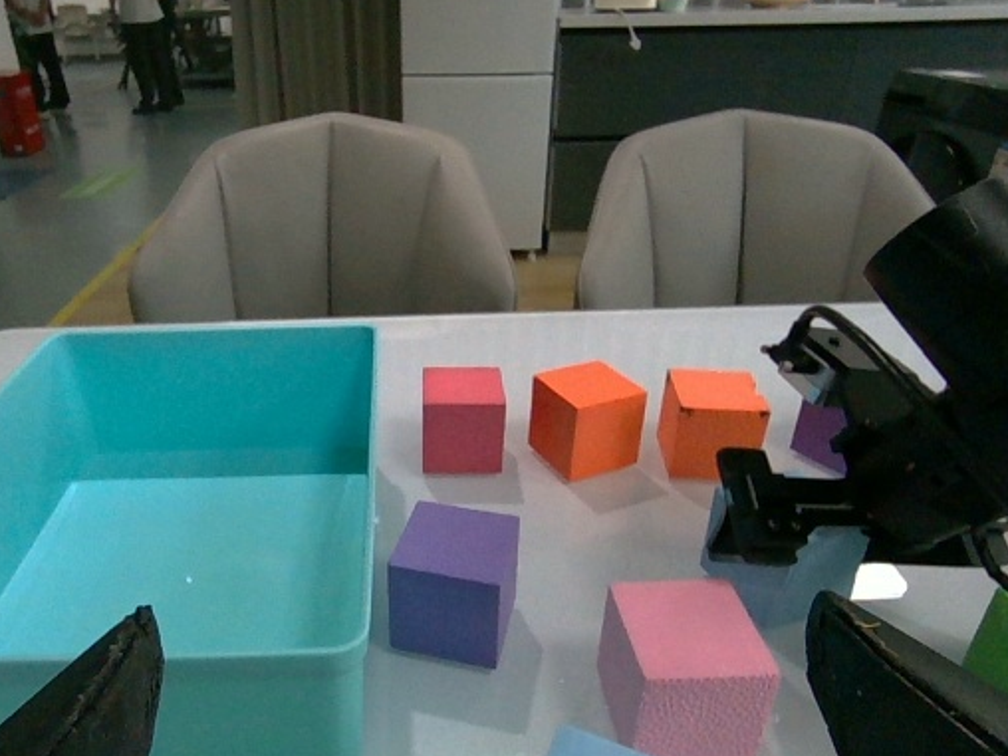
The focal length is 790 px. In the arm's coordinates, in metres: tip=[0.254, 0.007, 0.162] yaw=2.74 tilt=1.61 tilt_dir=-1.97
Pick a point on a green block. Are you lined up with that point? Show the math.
Green block: pixel (997, 651)
Spot straight below the gripper: below the image
Error right in the image ≈ 0.286 m
Error up in the image ≈ 0.204 m
Image right, in the arm's axes = (cos(yaw), sin(yaw)) = (cos(2.74), sin(2.74)) = (-0.920, 0.391)
Image up, in the arm's axes = (-sin(yaw), cos(yaw)) = (-0.391, -0.920)
Move = error right × image right + error up × image up = 0.286 × (-0.920, 0.391) + 0.204 × (-0.391, -0.920) = (-0.343, -0.076) m
Target = tip + move = (0.254, 0.007) + (-0.343, -0.076) = (-0.089, -0.069) m
Distance to move = √((-0.343)² + (-0.076)²) = 0.351 m
Lined up (within 0.02 m)? 0.351 ≥ 0.02, so no
